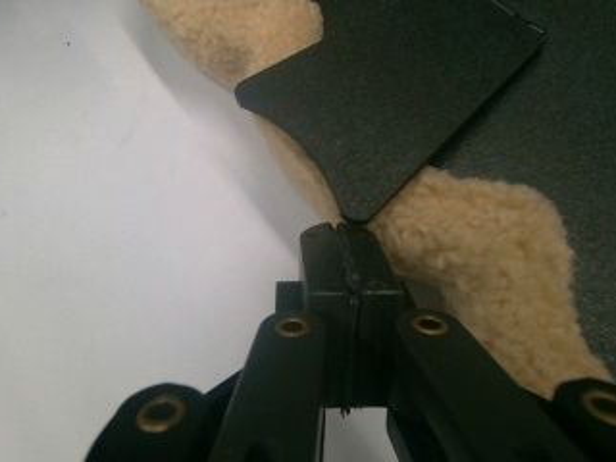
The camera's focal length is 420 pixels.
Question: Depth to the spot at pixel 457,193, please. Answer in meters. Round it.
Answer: about 0.09 meters

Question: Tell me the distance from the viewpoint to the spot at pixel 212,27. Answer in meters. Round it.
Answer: about 0.12 meters

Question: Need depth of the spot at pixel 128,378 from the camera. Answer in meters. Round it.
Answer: about 0.12 meters

